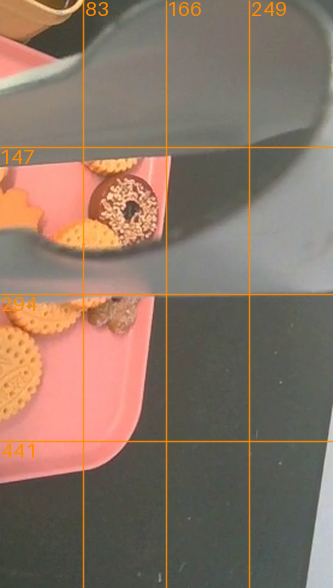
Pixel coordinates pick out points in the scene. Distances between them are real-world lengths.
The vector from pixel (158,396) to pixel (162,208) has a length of 0.121 metres.
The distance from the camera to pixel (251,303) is 0.408 metres.
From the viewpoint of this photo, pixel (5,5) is 0.211 metres away.
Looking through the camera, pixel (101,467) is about 0.327 metres away.
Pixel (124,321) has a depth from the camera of 0.313 metres.
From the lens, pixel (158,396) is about 0.351 metres away.
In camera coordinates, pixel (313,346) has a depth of 0.468 metres.
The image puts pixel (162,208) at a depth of 0.322 metres.
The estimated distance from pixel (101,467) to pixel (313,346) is 0.225 metres.
